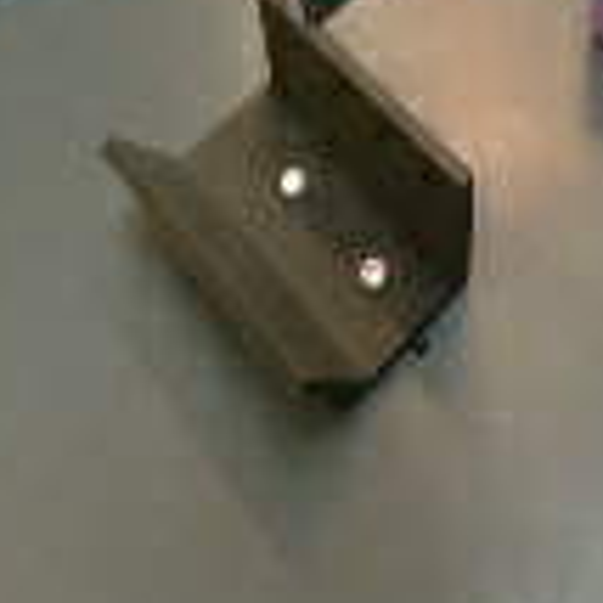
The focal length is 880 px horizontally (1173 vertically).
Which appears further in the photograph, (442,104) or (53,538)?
(442,104)

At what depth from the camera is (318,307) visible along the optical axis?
1.150 feet

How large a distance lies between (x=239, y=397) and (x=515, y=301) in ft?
0.37

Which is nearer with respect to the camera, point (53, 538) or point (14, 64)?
point (53, 538)

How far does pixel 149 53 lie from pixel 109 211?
0.240ft

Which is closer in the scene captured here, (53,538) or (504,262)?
(53,538)

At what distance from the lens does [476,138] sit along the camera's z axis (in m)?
0.39

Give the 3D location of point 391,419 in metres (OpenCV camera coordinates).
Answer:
(0.035, 0.034, 0.331)

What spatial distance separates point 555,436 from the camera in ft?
1.04

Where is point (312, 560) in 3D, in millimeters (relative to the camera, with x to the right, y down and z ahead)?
(5, 68, 311)

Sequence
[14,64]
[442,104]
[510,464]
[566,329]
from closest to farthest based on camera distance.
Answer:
1. [510,464]
2. [566,329]
3. [442,104]
4. [14,64]

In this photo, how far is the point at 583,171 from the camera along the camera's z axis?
371 mm

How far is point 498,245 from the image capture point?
0.36 metres

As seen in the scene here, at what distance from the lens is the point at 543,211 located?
36.4 centimetres

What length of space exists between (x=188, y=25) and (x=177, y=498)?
19.1 centimetres

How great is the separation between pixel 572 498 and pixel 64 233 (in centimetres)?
22.7

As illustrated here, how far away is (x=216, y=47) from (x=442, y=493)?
0.677ft

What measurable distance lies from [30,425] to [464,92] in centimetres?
21.2

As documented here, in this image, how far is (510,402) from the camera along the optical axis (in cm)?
32.7

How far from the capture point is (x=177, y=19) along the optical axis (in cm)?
44.6

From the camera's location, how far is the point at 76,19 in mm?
454

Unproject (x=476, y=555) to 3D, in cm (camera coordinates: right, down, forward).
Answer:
(6.1, 6.7, 30.2)

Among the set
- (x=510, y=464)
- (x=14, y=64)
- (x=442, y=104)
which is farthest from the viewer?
(x=14, y=64)
